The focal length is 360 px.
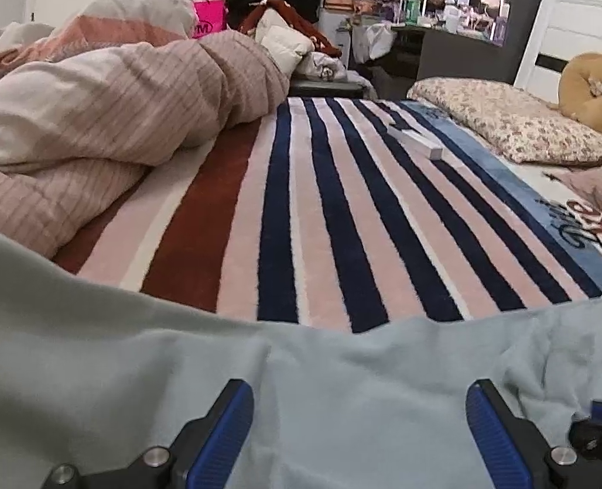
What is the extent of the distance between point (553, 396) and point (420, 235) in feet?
0.761

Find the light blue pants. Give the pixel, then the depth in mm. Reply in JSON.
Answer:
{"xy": [340, 422], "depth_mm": 191}

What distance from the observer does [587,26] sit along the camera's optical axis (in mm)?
722

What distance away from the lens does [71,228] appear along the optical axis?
339 mm

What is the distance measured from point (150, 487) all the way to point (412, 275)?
0.298m

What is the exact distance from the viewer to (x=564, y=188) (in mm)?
534

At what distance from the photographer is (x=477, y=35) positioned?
1061mm

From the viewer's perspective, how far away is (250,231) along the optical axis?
378 millimetres

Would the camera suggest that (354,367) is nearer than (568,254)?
Yes

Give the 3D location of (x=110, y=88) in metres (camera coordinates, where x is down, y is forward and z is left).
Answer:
(-0.192, 0.360, 0.235)

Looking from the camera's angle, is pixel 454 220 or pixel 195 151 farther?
pixel 195 151

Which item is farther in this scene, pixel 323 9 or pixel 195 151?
pixel 323 9

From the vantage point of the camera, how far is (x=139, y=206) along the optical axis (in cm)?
42.0

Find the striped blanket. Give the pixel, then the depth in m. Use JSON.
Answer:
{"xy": [340, 200], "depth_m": 0.449}

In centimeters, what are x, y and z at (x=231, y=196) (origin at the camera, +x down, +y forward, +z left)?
(-6.1, 45.1, 8.9)

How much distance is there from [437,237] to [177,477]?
36.8 centimetres

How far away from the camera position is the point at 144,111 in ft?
1.342

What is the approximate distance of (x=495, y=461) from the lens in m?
0.072

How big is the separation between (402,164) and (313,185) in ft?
0.595
